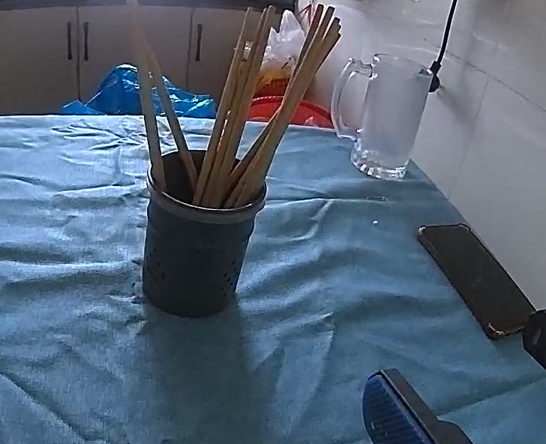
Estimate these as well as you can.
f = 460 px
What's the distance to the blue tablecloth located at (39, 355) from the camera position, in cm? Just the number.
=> 27.4
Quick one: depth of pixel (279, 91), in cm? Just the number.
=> 132.2
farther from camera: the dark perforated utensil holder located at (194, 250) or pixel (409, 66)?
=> pixel (409, 66)
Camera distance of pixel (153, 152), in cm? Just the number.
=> 28.6
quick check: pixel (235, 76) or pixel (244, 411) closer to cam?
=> pixel (244, 411)
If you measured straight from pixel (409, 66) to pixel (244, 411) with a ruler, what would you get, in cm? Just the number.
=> 49.8
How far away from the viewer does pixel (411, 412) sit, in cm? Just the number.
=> 9.8
